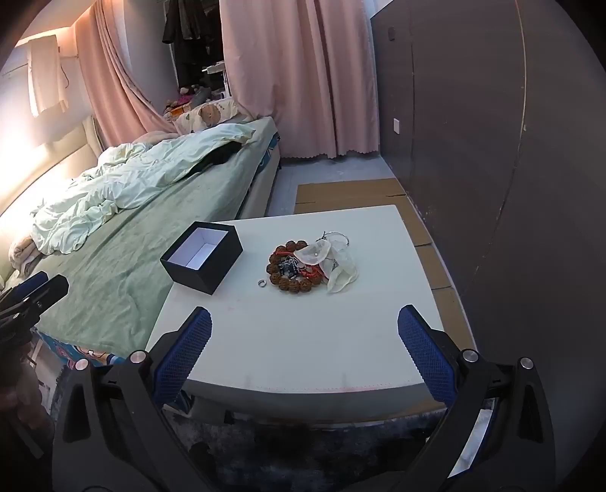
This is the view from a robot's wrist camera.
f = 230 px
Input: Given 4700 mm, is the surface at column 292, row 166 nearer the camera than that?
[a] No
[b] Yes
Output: [b] Yes
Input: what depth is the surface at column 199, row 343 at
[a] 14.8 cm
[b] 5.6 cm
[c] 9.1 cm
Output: [c] 9.1 cm
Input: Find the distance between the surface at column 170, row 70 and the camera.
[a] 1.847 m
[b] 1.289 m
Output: [a] 1.847 m
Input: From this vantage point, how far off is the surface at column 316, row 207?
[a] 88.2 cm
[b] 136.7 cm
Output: [b] 136.7 cm
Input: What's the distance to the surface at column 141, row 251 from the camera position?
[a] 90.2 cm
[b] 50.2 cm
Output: [b] 50.2 cm
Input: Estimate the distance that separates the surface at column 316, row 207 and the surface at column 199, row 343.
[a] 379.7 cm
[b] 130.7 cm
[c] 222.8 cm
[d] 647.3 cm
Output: [b] 130.7 cm
